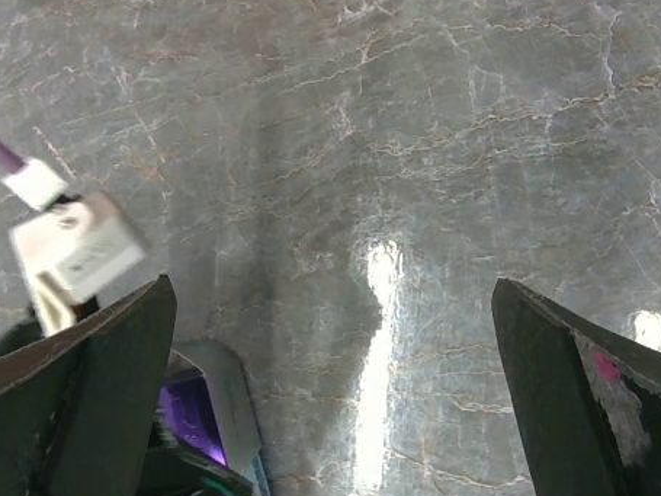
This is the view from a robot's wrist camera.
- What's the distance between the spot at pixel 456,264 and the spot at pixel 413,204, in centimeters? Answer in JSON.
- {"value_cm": 4.2}
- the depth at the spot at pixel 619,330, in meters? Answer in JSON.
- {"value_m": 0.281}
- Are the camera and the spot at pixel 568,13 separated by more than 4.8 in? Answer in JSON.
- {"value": true}
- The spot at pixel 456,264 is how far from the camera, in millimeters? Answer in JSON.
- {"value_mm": 315}
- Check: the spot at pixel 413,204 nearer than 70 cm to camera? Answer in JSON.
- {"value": true}
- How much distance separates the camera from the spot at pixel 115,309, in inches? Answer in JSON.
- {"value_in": 4.9}
